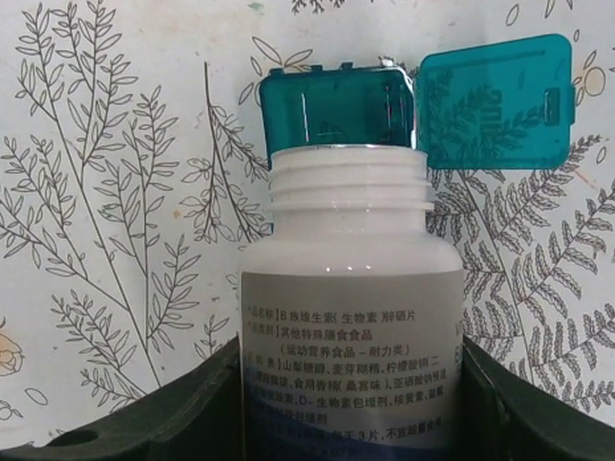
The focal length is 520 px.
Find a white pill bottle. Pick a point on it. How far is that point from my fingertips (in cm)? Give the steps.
Where the fingertips would meet: pixel (353, 340), depth ~ 14.9 cm
White pill bottle: pixel (353, 293), depth ~ 9.6 cm
Forward = object depth - fingertip depth = 9.6 - 14.9 = -5.3 cm
Right of the fingertips ~ 0.0 cm
Down from the fingertips ~ -1.5 cm
Distance = sqrt(forward**2 + right**2 + down**2) = sqrt((-5.3)**2 + 0.0**2 + (-1.5)**2) = 5.5 cm
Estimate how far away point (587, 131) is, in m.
0.16
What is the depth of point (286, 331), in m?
0.10
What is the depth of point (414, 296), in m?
0.10
